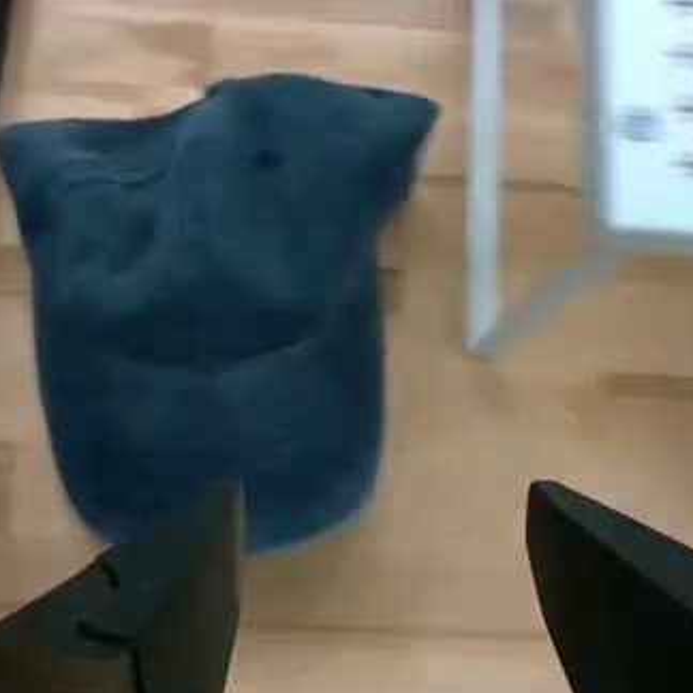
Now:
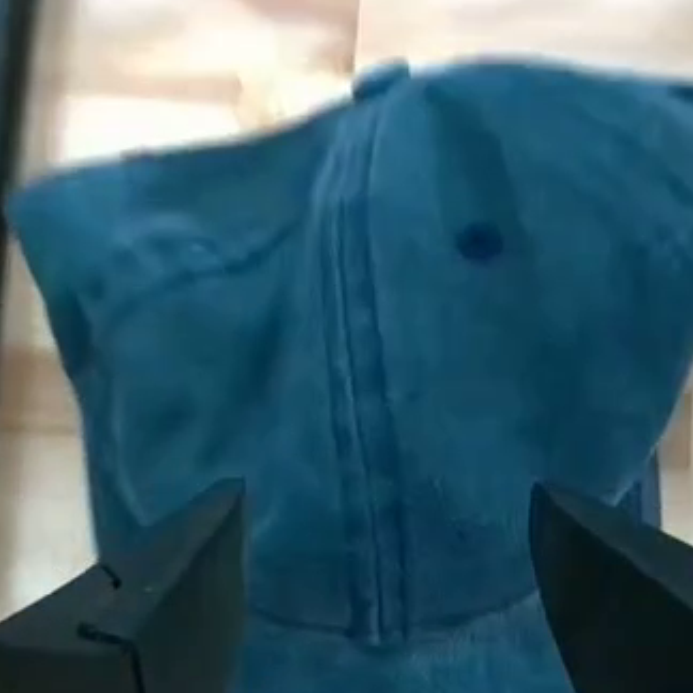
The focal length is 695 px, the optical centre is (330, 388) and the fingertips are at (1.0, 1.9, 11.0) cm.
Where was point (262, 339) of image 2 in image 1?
[145, 222]
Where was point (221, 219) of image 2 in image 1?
[122, 163]
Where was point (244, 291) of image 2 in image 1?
[135, 197]
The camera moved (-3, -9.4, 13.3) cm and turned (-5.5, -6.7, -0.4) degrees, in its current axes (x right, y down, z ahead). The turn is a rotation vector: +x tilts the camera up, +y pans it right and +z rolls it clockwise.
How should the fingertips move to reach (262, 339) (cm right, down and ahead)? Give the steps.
In image 1: (145, 222)
Lens distortion: small
Without the rotation = (145, 222) rotated by (5.5, 6.7, 0.4) degrees = (227, 153)
Disparity in y = 153 - 339 = -186 px
Pixels from centre = 153 - 388 = -235 px
Depth = (focal length × move down - pixels from centre × move ahead) / disparity = (695 × (-9.4) - (-235) × 13.3) / (-186) = (-6533 - (-3125.5)) / (-186) = -3407.5 / (-186) = 18.3 cm
Right of the camera = (x - centre x) × depth / focal length = (262 - 330) × 18.3 / 695 = -1.8 cm
Down from the camera = (y - centre y) × depth / focal length = (339 - 388) × 18.3 / 695 = -1.3 cm
Offset = (right, down, depth) - fingertips = (-1.8, -1.3, 18.3) - (1.0, 1.9, 11.0) = (-2.8, -3.2, 7.3) cm
Would closing now pinch that exact spot? no
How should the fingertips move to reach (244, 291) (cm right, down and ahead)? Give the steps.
In image 1: (135, 197)
Lens distortion: small
Without the rotation = (135, 197) rotated by (5.5, 6.7, 0.4) degrees = (217, 128)
Disparity in y = 128 - 291 = -163 px
Pixels from centre = 128 - 388 = -260 px
Depth = (focal length × move down - pixels from centre × move ahead) / disparity = (695 × (-9.4) - (-260) × 13.3) / (-163) = (-6533 - (-3458)) / (-163) = -3075 / (-163) = 18.9 cm
Right of the camera = (x - centre x) × depth / focal length = (244 - 330) × 18.9 / 695 = -2.3 cm
Down from the camera = (y - centre y) × depth / focal length = (291 - 388) × 18.9 / 695 = -2.6 cm
Offset = (right, down, depth) - fingertips = (-2.3, -2.6, 18.9) - (1.0, 1.9, 11.0) = (-3.3, -4.5, 7.9) cm
Would closing now pinch that exact spot? no
